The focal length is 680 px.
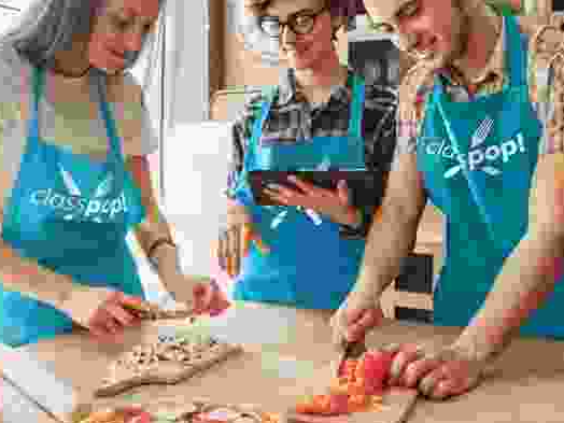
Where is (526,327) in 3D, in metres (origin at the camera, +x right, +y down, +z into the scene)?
(0.58, 0.27, 1.61)

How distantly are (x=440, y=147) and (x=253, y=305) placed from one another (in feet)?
2.14

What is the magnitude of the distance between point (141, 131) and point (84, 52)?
0.30 metres

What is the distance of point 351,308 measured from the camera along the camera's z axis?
4.97ft

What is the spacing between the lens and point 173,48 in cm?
486

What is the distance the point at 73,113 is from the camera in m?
1.75

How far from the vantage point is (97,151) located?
5.82 ft

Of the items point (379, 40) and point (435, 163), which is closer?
point (435, 163)

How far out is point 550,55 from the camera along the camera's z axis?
144cm

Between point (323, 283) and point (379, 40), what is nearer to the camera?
point (323, 283)

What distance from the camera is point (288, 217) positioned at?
81.7 inches

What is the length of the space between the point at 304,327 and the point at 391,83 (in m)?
2.80

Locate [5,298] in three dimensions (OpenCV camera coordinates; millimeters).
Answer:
(-663, 209, 1649)

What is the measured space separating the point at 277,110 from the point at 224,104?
249cm

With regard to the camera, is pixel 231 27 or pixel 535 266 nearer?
pixel 535 266

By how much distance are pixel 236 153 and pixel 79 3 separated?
33.2 inches

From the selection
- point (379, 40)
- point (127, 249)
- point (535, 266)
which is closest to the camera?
point (535, 266)

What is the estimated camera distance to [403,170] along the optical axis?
1.71 meters

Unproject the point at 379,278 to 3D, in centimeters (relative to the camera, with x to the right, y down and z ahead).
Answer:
(23, 16, 162)

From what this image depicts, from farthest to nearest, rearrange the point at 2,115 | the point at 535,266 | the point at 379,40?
the point at 379,40
the point at 2,115
the point at 535,266

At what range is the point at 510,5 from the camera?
387cm

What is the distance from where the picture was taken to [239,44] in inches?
189

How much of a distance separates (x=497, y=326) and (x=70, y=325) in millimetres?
967
